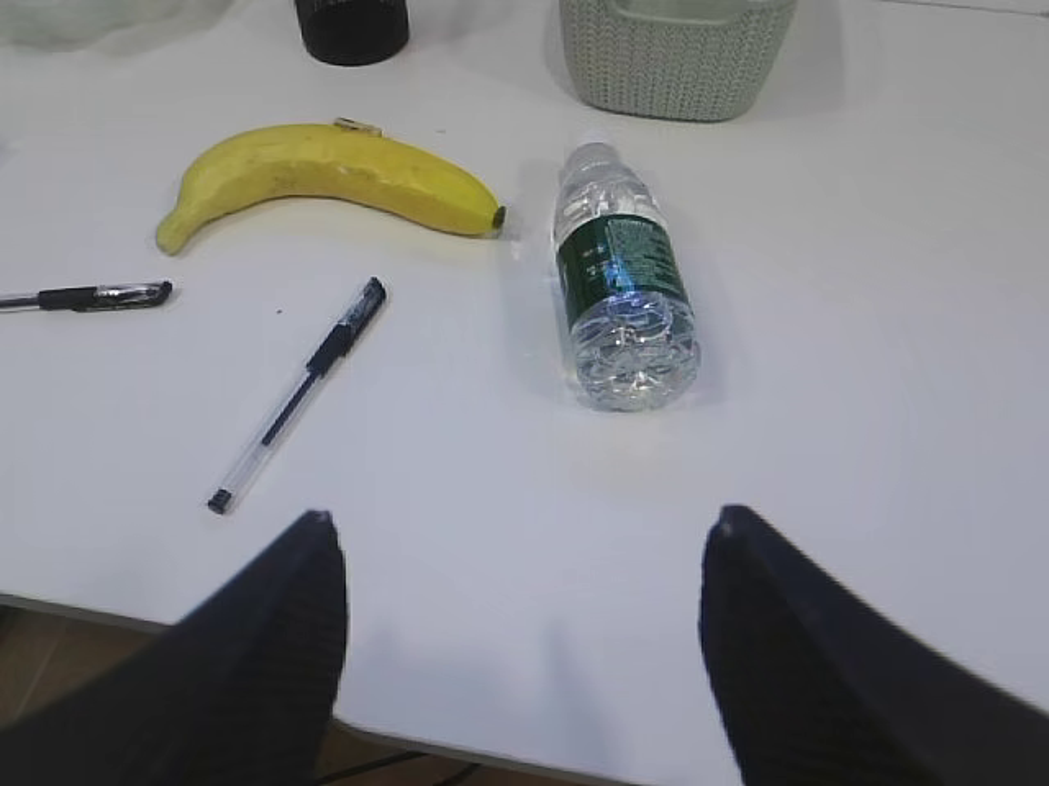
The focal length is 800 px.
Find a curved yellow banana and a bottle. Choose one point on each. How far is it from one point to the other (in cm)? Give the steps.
Curved yellow banana: at (348, 162), depth: about 46.8 cm
Bottle: at (631, 323), depth: about 36.1 cm
Difference in the image plane: about 18.0 cm
Depth difference = 46.8 - 36.1 = 10.7 cm
Total distance = sqrt(difference in the image plane^2 + depth difference^2) = sqrt(18.0^2 + 10.7^2) = 20.9 cm
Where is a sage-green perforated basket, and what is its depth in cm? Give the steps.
Location: (653, 58)
Edge pixels: (567, 60), (774, 60)
Size in pixels = 774 - 567 = 207 px
Physical size: about 13.0 cm
Distance = focal length * physical size / size in pixels = 800 * 13.0 / 207 = 50.2 cm
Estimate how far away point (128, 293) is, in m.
0.44
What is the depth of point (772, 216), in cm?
48.4
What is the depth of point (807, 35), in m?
0.61
